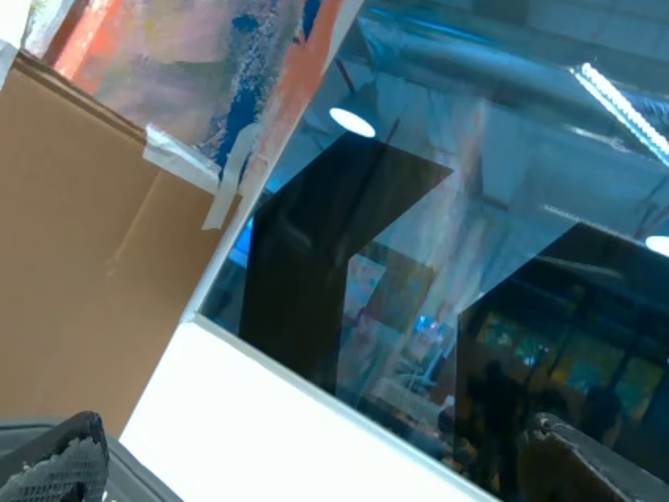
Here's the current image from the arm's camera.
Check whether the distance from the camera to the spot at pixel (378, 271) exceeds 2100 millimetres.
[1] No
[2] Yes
1
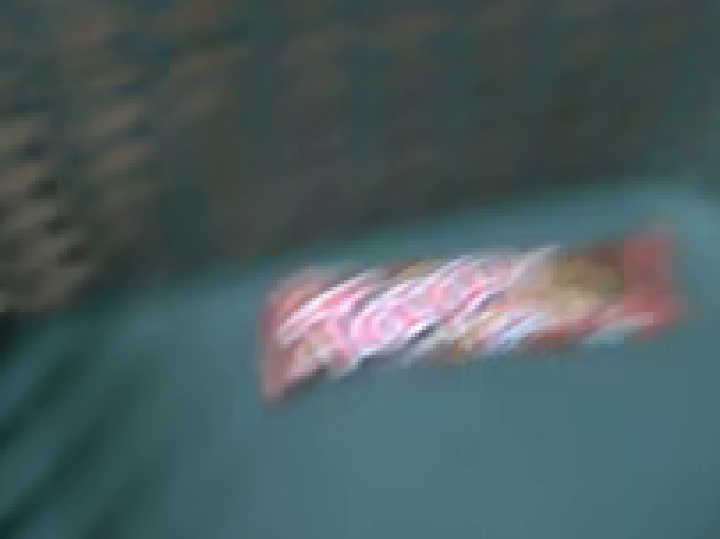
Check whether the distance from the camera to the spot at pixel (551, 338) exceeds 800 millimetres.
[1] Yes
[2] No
2
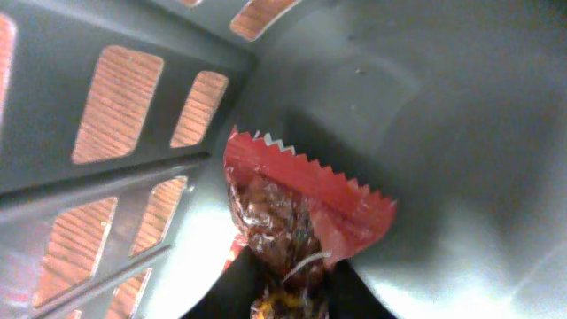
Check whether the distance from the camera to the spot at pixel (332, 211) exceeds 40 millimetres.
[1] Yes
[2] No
1
